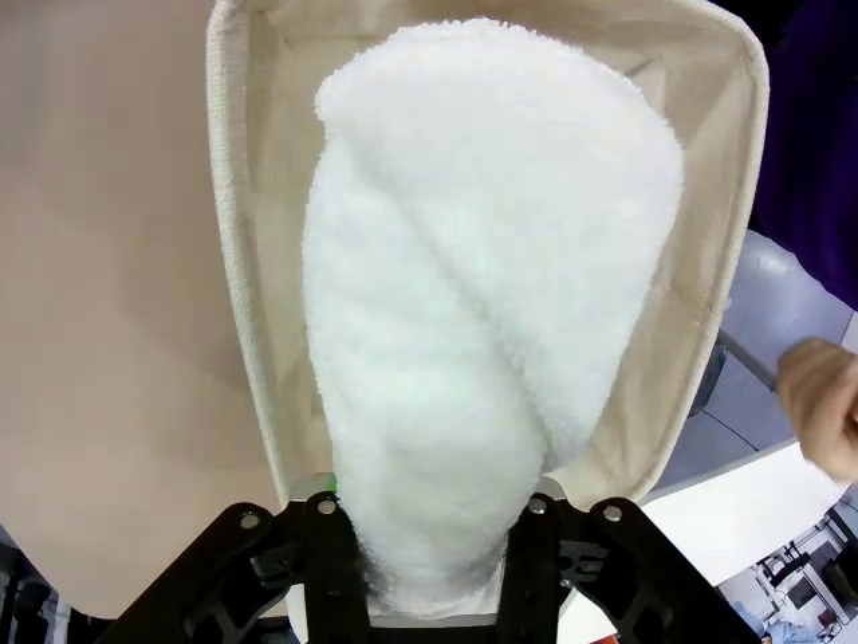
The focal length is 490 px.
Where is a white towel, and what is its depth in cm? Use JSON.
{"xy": [496, 191], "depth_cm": 7.7}
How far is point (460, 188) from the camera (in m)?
0.078
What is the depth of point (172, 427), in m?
0.306
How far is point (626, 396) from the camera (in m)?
0.291
